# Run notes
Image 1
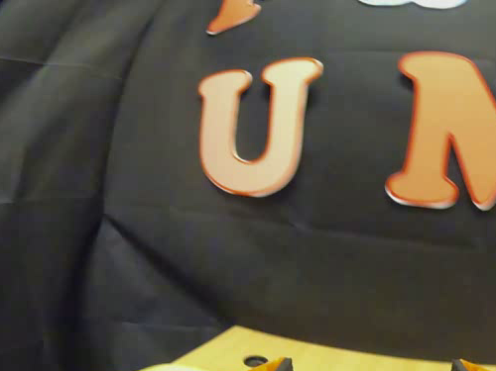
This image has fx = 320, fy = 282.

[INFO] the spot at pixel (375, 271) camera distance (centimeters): 56.7
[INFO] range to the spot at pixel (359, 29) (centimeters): 55.6
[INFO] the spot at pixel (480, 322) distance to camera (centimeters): 42.7
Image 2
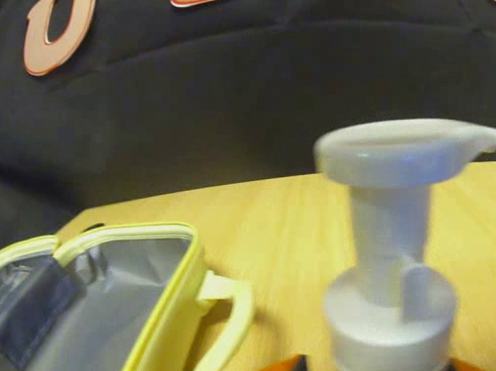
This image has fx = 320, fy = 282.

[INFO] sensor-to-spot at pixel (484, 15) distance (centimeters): 34.0
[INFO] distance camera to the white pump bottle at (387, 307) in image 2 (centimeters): 8.0
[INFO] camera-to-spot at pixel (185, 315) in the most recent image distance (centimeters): 23.4
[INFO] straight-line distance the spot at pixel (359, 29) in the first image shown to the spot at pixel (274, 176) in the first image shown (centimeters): 39.3
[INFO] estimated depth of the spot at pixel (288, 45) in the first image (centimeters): 64.6
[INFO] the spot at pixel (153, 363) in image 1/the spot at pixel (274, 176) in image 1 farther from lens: spot at pixel (153, 363) in image 1
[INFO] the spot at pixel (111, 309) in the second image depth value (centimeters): 33.0
